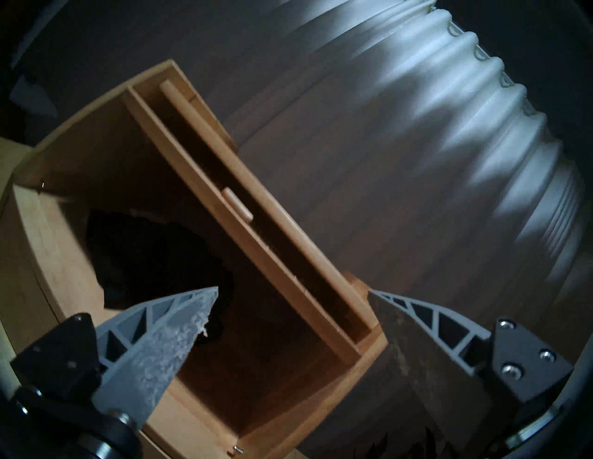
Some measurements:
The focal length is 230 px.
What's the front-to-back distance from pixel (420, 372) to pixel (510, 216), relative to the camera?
approx. 98 cm
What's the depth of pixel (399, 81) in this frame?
approx. 113 cm
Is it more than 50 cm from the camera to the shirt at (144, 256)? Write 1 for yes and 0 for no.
0
